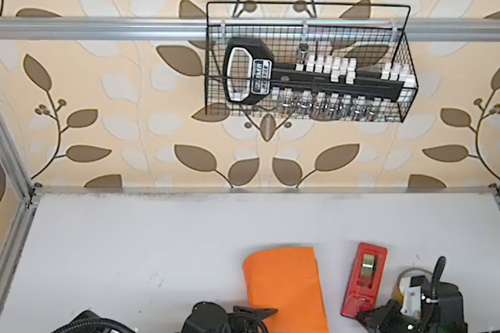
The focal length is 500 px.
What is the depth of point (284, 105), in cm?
90.2
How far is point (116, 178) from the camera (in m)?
1.236
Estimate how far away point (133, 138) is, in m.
1.141
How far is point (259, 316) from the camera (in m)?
0.862
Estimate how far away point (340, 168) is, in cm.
121.0
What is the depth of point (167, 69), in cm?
101.0
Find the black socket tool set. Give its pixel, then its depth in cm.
(251, 74), 85.4 cm
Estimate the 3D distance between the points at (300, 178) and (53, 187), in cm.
61.4
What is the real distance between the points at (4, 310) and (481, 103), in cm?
109.0
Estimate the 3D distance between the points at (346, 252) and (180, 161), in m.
0.443
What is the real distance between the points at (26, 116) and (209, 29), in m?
0.468
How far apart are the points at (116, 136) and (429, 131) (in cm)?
70.0
